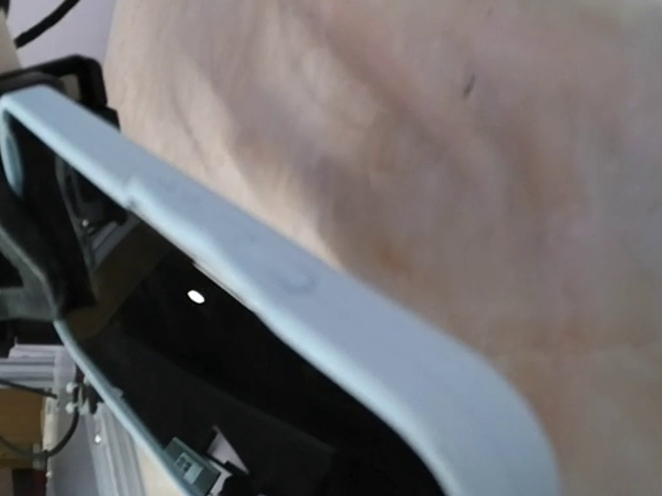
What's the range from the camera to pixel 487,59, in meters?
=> 0.137 m.
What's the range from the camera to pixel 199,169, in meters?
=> 0.318 m.
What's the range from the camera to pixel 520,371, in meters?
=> 0.125 m.
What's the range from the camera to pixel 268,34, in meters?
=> 0.247 m.
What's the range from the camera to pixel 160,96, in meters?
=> 0.404 m.
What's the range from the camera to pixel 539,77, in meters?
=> 0.123 m.
